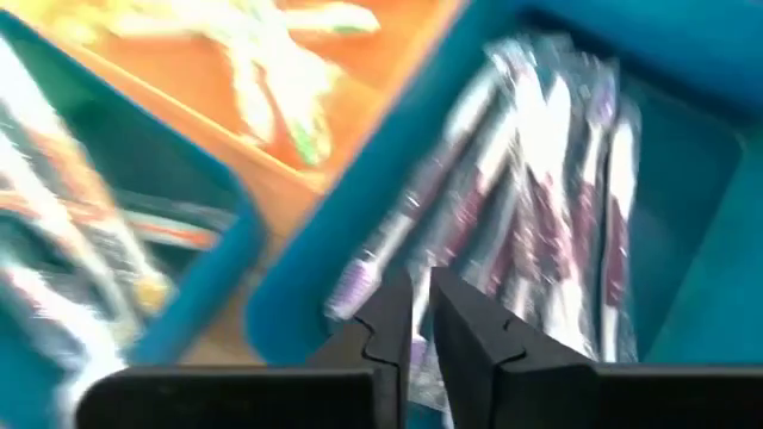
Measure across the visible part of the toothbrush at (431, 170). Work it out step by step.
Physical size: about 17.0 cm
Edges: (333, 320), (495, 74)
Size in pixels = sqrt((495 - 333)^2 + (320 - 74)^2) = 295 px
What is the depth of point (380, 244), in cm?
20.8
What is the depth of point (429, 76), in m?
0.19
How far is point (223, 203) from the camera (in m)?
0.22
